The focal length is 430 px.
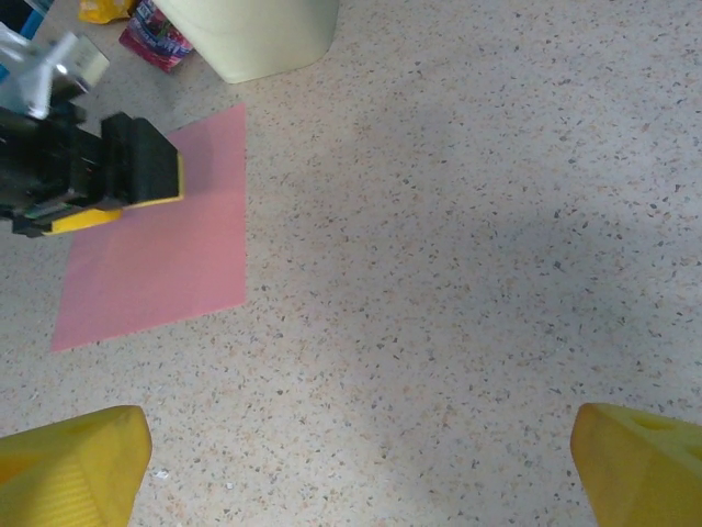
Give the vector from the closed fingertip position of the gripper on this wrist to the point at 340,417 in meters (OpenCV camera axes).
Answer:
(-0.008, 0.053, 0.159)

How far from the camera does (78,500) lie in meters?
0.073

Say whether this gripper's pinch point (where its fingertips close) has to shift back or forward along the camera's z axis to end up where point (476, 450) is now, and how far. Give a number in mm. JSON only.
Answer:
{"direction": "forward", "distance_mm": 127}

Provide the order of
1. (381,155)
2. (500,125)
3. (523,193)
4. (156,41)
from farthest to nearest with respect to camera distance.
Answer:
1. (156,41)
2. (381,155)
3. (500,125)
4. (523,193)

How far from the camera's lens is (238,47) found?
14.17 inches

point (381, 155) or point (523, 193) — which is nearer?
point (523, 193)

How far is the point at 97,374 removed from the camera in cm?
33.3

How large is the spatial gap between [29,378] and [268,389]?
23.7 centimetres

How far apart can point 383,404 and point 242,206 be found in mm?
191

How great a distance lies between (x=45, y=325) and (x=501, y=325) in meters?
0.383

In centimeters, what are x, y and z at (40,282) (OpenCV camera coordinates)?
(-29.6, 1.4, 40.3)

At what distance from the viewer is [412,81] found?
326mm

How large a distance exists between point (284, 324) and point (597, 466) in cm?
22.4

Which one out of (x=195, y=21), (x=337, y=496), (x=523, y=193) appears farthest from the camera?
(x=195, y=21)

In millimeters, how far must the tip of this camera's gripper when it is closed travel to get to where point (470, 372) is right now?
157

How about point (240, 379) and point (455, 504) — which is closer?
point (455, 504)

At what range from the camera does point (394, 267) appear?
0.901ft

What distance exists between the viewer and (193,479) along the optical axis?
0.271 meters

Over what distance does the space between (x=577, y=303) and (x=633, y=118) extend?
4.77 inches

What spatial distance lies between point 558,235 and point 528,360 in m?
0.074

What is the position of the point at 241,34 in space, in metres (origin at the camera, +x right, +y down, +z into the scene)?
(-0.091, -0.191, 0.348)

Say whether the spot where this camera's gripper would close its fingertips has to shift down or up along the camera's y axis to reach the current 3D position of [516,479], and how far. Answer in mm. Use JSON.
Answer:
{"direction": "down", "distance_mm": 69}

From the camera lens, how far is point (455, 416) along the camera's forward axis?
229 millimetres

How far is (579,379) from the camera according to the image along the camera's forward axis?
0.215 m

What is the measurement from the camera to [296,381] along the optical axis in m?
0.270

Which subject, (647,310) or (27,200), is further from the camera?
(27,200)

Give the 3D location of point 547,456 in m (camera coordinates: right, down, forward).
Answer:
(0.095, 0.092, 0.207)
